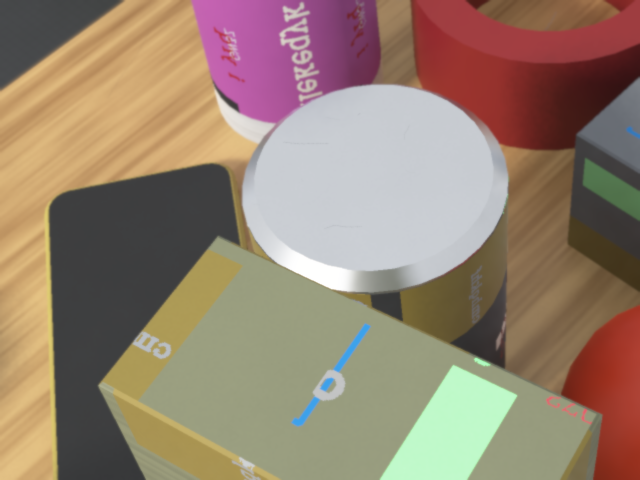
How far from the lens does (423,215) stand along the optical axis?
33.1cm

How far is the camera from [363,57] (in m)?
0.476

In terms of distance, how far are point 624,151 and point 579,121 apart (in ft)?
0.237

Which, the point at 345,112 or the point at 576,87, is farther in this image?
the point at 576,87

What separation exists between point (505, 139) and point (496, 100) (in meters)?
0.021

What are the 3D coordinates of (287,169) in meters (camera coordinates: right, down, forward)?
(-0.009, -0.020, 0.346)

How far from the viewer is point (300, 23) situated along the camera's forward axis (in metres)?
0.443

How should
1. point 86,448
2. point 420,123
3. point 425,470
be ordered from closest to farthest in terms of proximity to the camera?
point 425,470 → point 420,123 → point 86,448

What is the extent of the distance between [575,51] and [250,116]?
12.7 centimetres

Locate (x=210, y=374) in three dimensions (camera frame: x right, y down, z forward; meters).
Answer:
(-0.020, 0.025, 0.226)

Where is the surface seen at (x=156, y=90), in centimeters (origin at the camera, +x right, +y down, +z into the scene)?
(-6.9, -6.3, 52.4)

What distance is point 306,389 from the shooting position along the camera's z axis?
0.730ft

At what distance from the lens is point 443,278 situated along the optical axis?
32.5 centimetres

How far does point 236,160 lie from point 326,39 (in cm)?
6.9

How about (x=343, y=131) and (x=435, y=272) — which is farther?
(x=343, y=131)

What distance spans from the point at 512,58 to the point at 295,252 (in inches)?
6.13

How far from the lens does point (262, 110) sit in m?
0.480

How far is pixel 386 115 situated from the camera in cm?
35.4

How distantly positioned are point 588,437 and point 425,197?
0.132 m

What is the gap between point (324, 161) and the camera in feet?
1.136

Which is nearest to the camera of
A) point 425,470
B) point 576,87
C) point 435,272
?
point 425,470

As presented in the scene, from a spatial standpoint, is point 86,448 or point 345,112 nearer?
point 345,112

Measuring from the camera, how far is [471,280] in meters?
0.336
